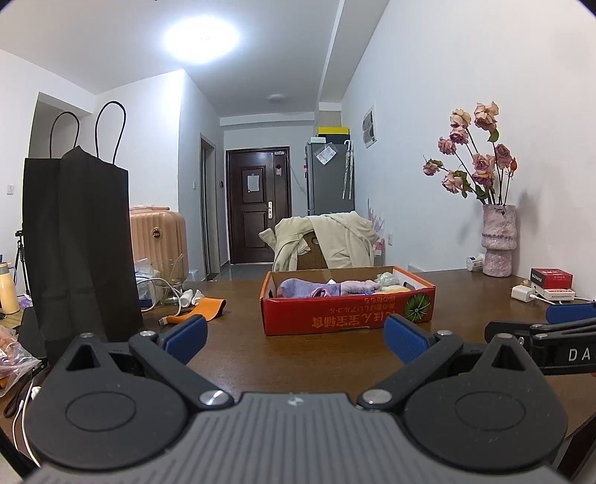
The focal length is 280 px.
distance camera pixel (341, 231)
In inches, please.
54.8 inches.

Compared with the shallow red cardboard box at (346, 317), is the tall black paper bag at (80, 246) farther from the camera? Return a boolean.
False

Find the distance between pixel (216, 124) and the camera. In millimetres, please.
4295 millimetres.

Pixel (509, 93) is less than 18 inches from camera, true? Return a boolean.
False

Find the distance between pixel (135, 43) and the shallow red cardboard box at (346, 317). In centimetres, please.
301.6 centimetres.

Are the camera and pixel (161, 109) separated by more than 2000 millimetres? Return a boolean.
True

